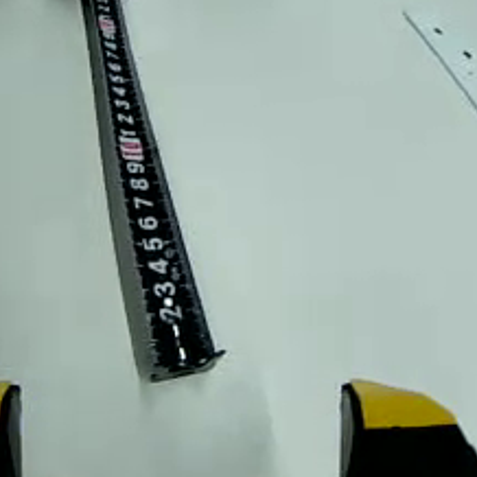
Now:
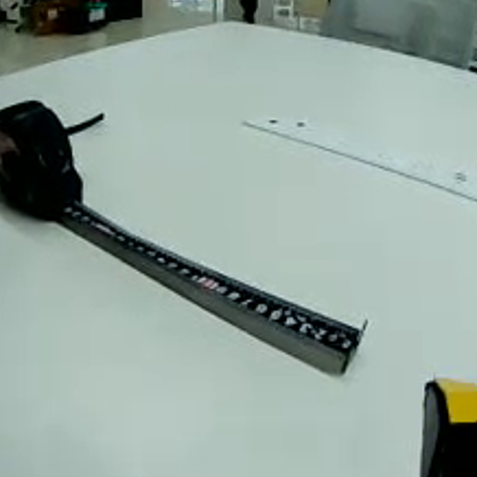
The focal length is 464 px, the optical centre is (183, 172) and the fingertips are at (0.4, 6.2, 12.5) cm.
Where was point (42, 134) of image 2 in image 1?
out of view
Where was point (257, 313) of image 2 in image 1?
[135, 227]
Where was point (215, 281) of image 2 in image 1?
[143, 152]
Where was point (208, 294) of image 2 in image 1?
[117, 163]
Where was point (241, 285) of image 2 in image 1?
[161, 178]
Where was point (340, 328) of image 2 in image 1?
[199, 328]
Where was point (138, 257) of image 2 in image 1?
[103, 74]
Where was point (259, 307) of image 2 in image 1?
[147, 219]
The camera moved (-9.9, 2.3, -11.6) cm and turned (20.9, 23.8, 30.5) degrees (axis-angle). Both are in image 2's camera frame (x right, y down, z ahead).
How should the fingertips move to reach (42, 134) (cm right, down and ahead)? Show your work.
Match in image 1: out of view, so can't triangulate
Depth ≈ 35.2 cm
Right of the camera ≈ -11.1 cm
Down from the camera ≈ -3.0 cm
Offset = (right, down, depth) − fingertips = (-11.1, -3.0, 35.2) − (0.4, 6.2, 12.5) = (-11.5, -9.2, 22.7) cm
If I closed now, would that point be between the fingertips? no
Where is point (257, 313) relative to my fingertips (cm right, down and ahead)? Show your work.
Match in image 1: (135, 227)
Lens distortion: small
With the camera's turn undone = (135, 227) rotated by (-20.9, -23.8, -30.5) degrees = (5, 513)
Disparity in x = 5 − 257 = -252 px
Pixels from centre = 5 − 183 = -178 px
Depth = (focal length × move right − pixels from centre × move ahead) / disparity = (464 × (-9.9) − (-178) × (-11.6)) / (-252) = (-4593.6 − 2064.8) / (-252) = -6658.4 / (-252) = 26.4 cm
Right of the camera ≈ 4.3 cm
Down from the camera ≈ 8.4 cm
Offset = (right, down, depth) − fingertips = (4.3, 8.4, 26.4) − (0.4, 6.2, 12.5) = (3.9, 2.2, 13.9) cm
If I closed now, would that point be between the fingertips? no
